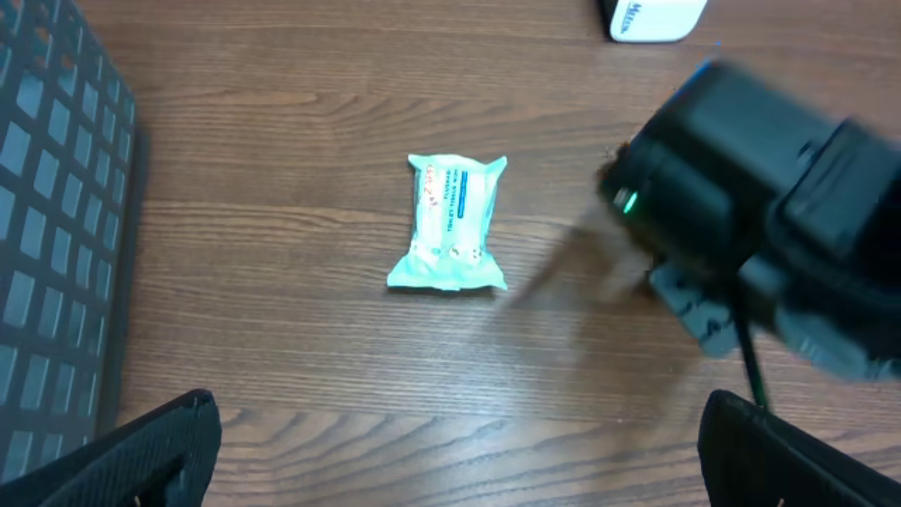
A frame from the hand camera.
State the distance between the gripper fingertips and the packet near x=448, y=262.
24.6 cm.

